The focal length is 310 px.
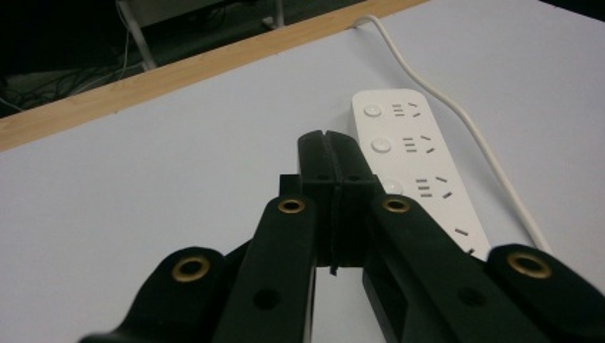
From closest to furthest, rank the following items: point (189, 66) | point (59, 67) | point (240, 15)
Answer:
point (189, 66) < point (59, 67) < point (240, 15)

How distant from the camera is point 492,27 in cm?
42.9

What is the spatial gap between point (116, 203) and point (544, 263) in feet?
0.96

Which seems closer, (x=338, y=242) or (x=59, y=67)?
(x=338, y=242)

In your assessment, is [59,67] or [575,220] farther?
[59,67]

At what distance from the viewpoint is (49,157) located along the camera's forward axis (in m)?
0.31

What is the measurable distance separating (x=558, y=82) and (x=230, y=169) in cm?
36.9

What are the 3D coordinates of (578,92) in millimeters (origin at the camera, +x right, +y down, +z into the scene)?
(295, -85, 328)

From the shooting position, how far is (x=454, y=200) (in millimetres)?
214

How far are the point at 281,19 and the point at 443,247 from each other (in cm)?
205.1

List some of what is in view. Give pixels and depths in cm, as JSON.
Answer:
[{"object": "strip", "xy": [415, 163], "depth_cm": 23.7}]

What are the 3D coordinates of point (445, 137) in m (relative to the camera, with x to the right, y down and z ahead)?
(0.136, -0.032, 0.294)

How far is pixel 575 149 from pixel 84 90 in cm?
192.5

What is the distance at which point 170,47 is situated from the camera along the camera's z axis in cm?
183.9

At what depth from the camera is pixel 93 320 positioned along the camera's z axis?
203 millimetres

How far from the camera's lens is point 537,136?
0.950ft

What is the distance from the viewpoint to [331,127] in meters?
0.31

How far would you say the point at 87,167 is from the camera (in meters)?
0.30
